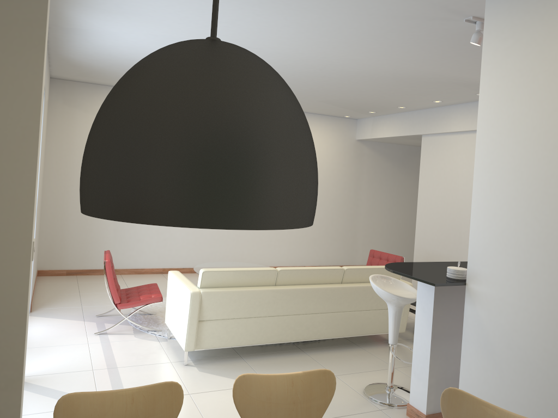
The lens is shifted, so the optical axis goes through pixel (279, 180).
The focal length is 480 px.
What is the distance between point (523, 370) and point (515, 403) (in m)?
0.20

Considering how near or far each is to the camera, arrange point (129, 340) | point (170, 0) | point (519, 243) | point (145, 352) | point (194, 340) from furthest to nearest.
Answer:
point (129, 340), point (145, 352), point (194, 340), point (170, 0), point (519, 243)

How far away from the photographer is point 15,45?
7.91ft

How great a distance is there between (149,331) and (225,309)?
1.34 m

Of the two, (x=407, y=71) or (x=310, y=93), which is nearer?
(x=407, y=71)

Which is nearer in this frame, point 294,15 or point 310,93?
point 294,15

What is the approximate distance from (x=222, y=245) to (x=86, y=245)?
2.35 meters

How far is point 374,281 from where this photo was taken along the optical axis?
428 centimetres

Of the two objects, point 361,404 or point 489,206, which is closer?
point 489,206

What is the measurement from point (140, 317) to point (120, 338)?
0.74 metres

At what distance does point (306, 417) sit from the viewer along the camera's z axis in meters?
2.31

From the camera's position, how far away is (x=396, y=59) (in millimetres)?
5217

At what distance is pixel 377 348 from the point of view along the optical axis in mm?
5408

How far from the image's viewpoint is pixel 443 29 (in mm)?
4129

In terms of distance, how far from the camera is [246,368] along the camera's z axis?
15.0 feet

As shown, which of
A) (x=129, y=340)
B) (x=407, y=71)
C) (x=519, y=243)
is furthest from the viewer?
(x=407, y=71)

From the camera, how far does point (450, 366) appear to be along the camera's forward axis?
376 cm

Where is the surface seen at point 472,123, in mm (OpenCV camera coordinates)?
(2943, -863, 7329)

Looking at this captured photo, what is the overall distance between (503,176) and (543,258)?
0.55 m

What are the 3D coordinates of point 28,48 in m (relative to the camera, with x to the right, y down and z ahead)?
(-1.27, -0.67, 2.43)

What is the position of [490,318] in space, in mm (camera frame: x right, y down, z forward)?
(1322, 866, 3020)

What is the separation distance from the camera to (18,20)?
2412mm

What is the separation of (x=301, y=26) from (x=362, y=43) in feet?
2.38
